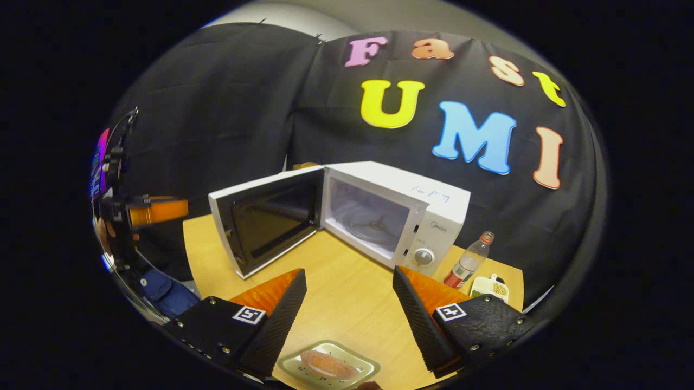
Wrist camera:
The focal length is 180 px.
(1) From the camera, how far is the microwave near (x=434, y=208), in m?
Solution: ~0.304m
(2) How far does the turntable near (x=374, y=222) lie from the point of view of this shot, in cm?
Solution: ~57.2cm
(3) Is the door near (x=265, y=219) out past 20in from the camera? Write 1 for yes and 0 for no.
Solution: 0
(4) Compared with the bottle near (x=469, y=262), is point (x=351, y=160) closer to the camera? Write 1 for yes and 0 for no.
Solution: 0
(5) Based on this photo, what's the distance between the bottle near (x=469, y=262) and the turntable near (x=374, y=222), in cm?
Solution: ~33.8cm
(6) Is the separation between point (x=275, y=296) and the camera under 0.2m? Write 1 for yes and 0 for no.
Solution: 1
